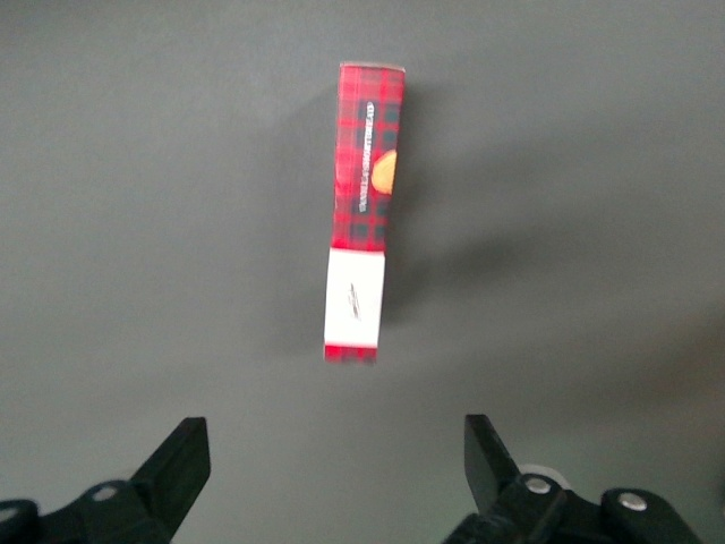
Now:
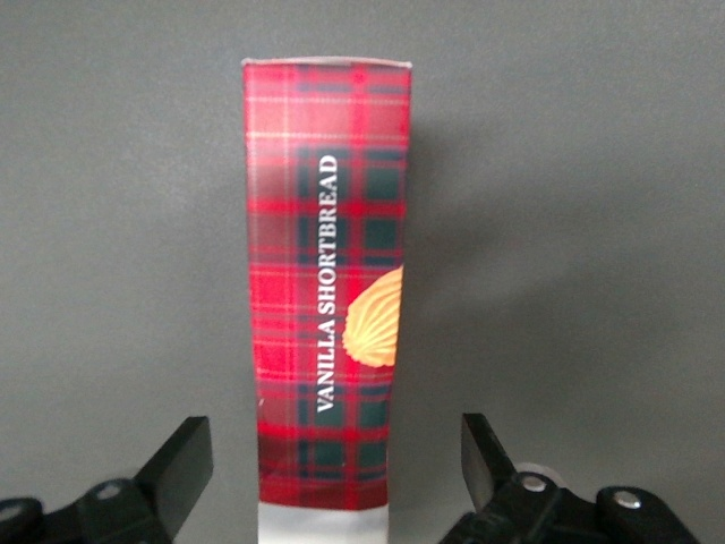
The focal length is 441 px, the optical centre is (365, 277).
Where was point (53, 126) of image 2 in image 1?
[199, 71]
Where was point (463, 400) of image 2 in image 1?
[423, 247]
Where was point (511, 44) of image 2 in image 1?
[462, 42]
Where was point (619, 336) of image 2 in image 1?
[512, 214]
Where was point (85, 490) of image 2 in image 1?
[200, 293]
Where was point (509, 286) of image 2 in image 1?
[453, 181]
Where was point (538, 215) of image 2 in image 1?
[471, 141]
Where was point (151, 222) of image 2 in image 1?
[252, 132]
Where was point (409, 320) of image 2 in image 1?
[396, 198]
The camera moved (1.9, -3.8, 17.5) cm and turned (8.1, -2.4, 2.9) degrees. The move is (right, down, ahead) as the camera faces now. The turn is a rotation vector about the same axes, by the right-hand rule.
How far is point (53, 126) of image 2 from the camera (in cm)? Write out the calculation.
Same point in image 1: (199, 71)
Lens distortion: small
Corrected for the turn = (199, 71) rotated by (-8.1, 2.4, -2.9) degrees = (220, 152)
Parallax in x = 220 − 53 = 167 px
Pixels from centre = 220 − 365 = -145 px
Depth = (focal length × move right − pixels from centre × move ahead) / parallax = (441 × 1.9 − (-145) × 17.5) / 167 = (837.9 − (-2537.5)) / 167 = 3375.4 / 167 = 20.2 cm
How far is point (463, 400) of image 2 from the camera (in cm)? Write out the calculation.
Same point in image 1: (423, 247)
Lens distortion: small
Corrected for the turn = (423, 247) rotated by (-8.1, 2.4, -2.9) degrees = (442, 306)
Parallax in y = 306 − 400 = -94 px
Pixels from centre = 306 − 277 = 29 px
Depth = (focal length × move down − pixels from centre × move ahead) / parallax = (441 × (-3.8) − 29 × 17.5) / (-94) = (-1675.8 − 507.5) / (-94) = -2183.3 / (-94) = 23.2 cm
